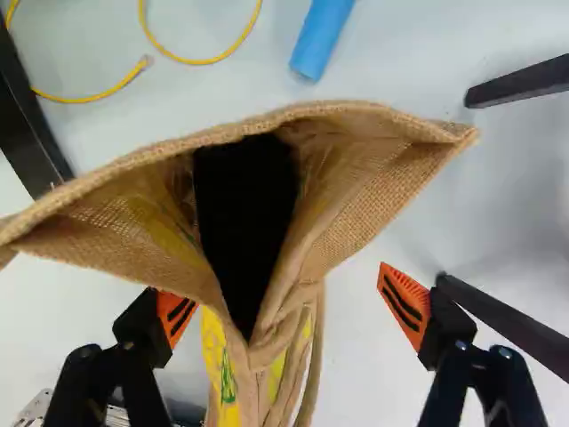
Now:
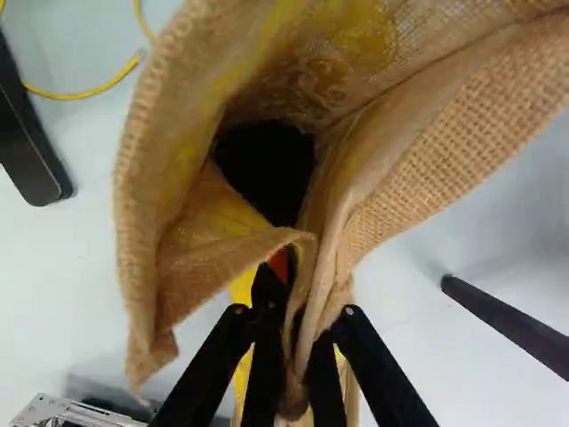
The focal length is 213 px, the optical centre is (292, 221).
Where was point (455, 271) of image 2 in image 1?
[449, 269]
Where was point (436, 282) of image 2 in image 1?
[430, 279]
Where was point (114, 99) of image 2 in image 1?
[120, 102]
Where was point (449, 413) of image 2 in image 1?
hidden
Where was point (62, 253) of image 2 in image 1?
hidden
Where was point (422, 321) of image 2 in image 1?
hidden
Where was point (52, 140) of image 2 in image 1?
[60, 142]
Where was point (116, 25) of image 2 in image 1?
[122, 32]
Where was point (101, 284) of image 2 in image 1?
[106, 281]
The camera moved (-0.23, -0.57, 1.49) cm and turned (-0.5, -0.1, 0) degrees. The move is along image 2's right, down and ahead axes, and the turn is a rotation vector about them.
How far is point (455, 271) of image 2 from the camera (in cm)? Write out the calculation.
Match in image 1: (449, 269)
Lens distortion: small
Corrected for the turn = (449, 269) rotated by (0.5, 0.1, 0) degrees = (449, 267)
Parallax in x = 449 - 455 = -6 px, too small to triangulate
Depth ≈ 47.2 cm
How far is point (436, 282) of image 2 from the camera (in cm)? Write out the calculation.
Match in image 1: (430, 279)
Lens distortion: small
Corrected for the turn = (430, 279) rotated by (0.5, 0.1, 0) degrees = (430, 277)
Parallax in x = 430 - 436 = -6 px, too small to triangulate
Depth ≈ 47.4 cm
